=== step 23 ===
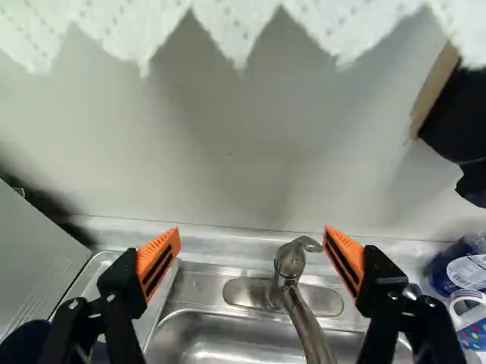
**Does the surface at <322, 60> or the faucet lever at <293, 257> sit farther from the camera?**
faucet lever at <293, 257>

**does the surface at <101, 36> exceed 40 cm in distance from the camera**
no

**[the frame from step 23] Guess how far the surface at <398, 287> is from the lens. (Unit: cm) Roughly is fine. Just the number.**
11

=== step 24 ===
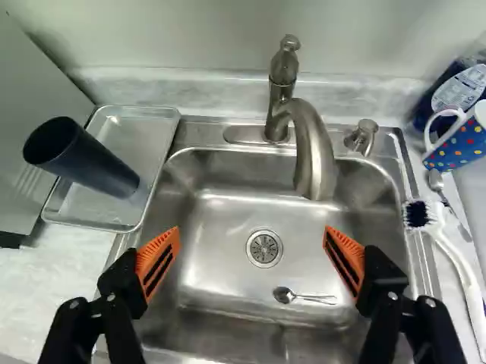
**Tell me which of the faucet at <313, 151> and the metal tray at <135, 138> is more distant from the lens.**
metal tray

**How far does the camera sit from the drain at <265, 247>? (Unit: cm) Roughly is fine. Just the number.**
57

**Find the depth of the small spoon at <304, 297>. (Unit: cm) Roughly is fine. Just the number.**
50

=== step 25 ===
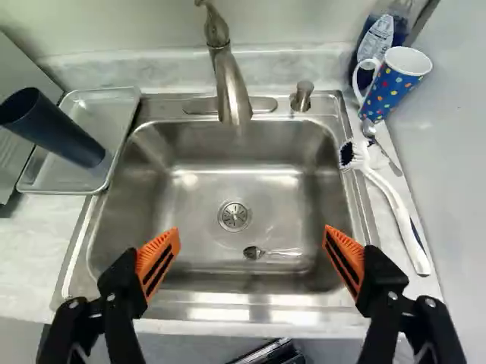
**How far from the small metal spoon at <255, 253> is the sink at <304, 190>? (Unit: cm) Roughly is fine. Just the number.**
25

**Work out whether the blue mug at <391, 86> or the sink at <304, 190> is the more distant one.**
sink

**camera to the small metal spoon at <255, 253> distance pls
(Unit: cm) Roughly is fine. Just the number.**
55

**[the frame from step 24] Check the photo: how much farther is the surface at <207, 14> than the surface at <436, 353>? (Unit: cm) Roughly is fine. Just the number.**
25

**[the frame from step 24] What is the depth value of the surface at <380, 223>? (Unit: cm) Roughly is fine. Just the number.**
42

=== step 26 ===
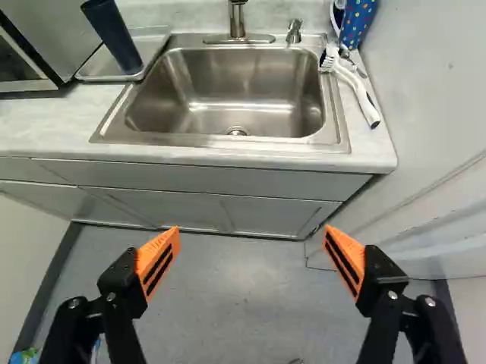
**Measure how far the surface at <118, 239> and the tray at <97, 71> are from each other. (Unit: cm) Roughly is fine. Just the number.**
100

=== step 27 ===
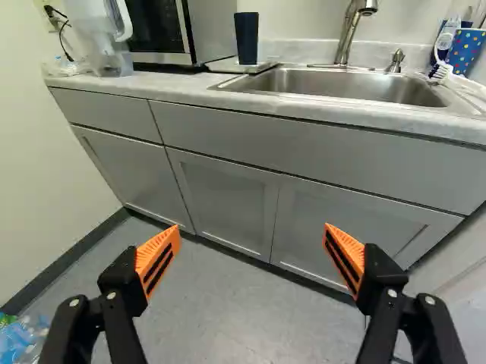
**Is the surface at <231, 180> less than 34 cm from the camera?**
no

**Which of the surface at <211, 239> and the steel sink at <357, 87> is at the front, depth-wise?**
steel sink at <357, 87>

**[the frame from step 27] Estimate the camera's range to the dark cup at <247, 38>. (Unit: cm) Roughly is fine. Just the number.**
64

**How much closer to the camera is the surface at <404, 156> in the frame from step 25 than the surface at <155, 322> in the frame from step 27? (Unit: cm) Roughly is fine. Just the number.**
40

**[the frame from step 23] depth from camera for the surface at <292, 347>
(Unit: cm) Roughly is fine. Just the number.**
46

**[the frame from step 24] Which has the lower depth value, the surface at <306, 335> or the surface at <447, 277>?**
surface at <447, 277>

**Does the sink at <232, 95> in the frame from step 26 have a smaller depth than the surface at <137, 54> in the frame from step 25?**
no

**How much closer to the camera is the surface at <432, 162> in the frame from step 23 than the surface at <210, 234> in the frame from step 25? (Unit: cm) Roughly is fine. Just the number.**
33

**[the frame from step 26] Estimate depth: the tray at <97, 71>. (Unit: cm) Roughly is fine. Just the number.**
59

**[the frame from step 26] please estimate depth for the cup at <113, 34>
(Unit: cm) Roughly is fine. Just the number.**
49

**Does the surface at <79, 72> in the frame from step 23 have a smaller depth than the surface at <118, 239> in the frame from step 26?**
yes

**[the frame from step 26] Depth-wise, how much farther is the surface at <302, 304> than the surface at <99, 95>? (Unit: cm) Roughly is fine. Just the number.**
48

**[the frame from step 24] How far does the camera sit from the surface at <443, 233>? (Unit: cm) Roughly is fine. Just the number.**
32

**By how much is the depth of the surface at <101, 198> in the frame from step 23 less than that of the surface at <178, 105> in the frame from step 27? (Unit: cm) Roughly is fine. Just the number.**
12

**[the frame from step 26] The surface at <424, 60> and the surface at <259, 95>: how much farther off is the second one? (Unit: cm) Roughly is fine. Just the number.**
43

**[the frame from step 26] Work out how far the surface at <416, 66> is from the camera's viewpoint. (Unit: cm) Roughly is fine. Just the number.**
35

